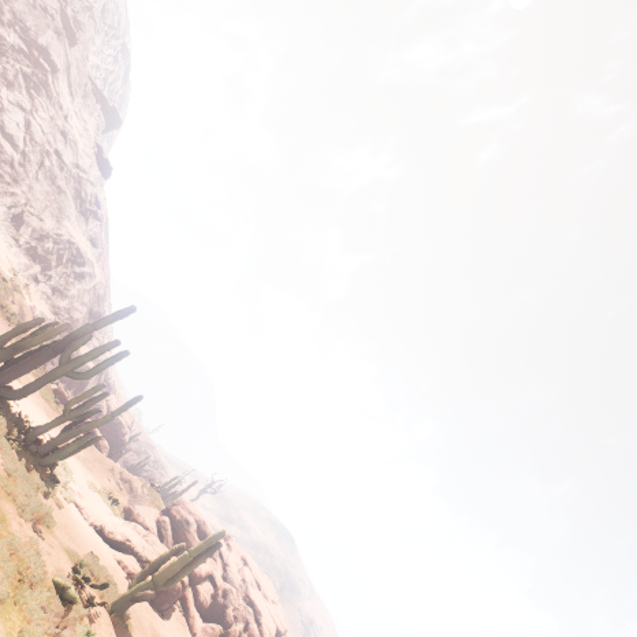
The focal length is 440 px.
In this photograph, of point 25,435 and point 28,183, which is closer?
point 25,435

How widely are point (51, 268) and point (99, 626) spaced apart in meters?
40.5

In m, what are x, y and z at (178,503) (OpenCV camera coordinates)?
(-8.45, 11.29, 25.37)

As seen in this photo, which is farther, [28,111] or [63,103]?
[63,103]

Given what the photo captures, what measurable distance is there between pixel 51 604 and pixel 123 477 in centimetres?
2008

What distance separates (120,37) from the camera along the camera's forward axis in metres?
76.2

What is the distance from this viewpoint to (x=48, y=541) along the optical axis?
395 inches

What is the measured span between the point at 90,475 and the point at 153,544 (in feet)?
20.1

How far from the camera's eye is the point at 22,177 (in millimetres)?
41337

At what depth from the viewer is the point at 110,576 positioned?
12.8 meters

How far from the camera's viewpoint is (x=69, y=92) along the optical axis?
174 feet

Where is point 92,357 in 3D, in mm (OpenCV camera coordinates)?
(-8556, 1598, 16512)

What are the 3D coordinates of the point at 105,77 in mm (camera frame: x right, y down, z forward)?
(-33997, -37789, 74230)

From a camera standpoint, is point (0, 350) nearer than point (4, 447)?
No

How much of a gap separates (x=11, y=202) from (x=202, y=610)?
3747cm

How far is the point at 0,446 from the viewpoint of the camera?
11350 mm

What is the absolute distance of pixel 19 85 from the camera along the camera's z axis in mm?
42420

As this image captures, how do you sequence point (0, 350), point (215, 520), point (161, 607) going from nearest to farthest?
1. point (0, 350)
2. point (161, 607)
3. point (215, 520)

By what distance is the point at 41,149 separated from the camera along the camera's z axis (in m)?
44.2

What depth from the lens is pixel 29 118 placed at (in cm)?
4301

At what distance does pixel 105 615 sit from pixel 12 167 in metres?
42.1

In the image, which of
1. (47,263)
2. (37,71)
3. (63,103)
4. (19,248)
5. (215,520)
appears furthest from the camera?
(215,520)

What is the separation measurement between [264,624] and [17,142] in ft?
145
